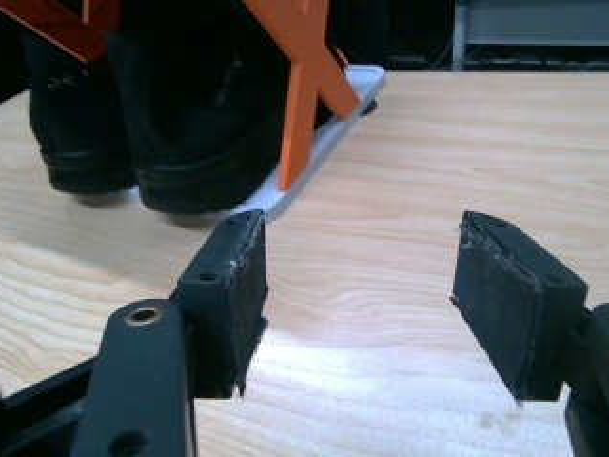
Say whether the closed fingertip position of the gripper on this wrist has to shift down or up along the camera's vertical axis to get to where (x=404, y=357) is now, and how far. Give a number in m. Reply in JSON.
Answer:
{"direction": "down", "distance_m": 0.057}

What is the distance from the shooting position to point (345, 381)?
7.88 inches

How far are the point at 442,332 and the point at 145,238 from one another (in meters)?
0.22

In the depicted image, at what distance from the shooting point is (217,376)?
7.5cm

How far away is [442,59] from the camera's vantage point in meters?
1.84

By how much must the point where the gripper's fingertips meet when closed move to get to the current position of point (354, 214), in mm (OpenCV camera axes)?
(20, -16, 179)

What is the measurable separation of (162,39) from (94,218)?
0.16 m

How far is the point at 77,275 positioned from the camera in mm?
303

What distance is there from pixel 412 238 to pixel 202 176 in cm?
14.4

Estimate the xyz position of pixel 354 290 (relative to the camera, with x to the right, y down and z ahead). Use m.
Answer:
(0.030, 0.036, 0.241)

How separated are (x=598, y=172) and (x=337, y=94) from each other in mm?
204

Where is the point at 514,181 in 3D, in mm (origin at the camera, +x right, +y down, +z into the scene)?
(149, -33, 283)

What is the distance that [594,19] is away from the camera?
131.2 centimetres

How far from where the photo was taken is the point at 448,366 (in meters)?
0.20

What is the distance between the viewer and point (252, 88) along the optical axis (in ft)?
1.05

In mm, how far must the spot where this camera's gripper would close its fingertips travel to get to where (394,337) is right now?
117

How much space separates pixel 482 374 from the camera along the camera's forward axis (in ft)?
0.62

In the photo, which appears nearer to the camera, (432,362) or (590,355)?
(590,355)

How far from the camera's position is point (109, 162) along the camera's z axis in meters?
0.34

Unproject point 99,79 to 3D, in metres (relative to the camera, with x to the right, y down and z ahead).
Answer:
(-0.160, -0.117, 0.332)

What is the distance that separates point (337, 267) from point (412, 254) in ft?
0.15

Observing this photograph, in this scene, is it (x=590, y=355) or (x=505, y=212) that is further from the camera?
(x=505, y=212)

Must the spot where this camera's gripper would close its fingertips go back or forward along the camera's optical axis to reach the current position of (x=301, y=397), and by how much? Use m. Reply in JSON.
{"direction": "forward", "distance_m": 0.088}

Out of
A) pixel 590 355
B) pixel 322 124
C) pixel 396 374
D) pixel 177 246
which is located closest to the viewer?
pixel 590 355

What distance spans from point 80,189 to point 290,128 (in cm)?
17.8

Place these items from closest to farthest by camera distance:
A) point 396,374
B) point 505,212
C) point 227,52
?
point 396,374
point 505,212
point 227,52

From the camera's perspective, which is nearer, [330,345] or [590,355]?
[590,355]
